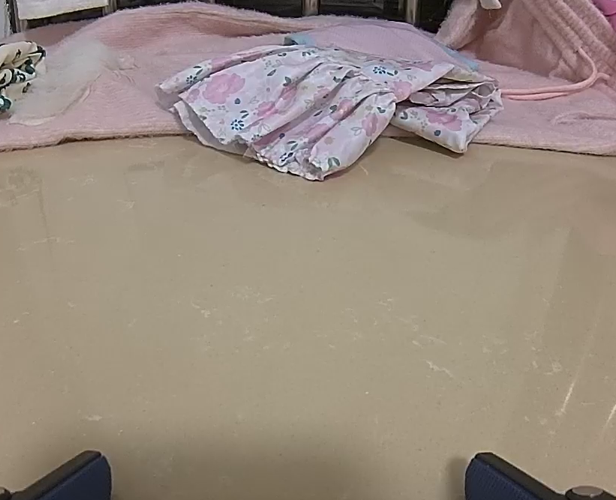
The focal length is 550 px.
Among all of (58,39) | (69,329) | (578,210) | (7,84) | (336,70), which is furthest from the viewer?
(58,39)

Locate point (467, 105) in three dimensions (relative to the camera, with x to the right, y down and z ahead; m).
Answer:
(0.122, -0.113, 0.412)

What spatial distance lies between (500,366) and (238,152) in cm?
24.1

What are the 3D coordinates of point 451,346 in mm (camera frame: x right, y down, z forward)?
(55, 36, 208)

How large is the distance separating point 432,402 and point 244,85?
0.283m

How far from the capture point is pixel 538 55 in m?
0.585

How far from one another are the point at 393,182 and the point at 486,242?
0.268ft

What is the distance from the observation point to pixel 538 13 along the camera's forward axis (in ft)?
1.812

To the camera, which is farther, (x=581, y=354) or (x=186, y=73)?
(x=186, y=73)

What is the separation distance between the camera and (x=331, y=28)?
548 millimetres

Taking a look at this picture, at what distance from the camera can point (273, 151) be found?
0.356 m

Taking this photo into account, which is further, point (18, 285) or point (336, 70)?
point (336, 70)

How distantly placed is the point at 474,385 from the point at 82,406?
0.449ft

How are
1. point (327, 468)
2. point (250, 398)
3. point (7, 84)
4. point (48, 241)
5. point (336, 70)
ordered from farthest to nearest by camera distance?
point (7, 84)
point (336, 70)
point (48, 241)
point (250, 398)
point (327, 468)

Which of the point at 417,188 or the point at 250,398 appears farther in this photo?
the point at 417,188

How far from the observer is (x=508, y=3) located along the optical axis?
23.02 inches

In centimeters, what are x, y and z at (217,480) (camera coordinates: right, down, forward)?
(-2.6, 6.6, 15.1)

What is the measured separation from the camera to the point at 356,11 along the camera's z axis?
2.277ft

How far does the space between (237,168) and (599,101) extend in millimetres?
360

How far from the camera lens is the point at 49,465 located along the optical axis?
151mm

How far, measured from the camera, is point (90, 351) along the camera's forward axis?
20.0cm

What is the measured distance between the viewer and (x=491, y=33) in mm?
622

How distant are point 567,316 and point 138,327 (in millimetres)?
181
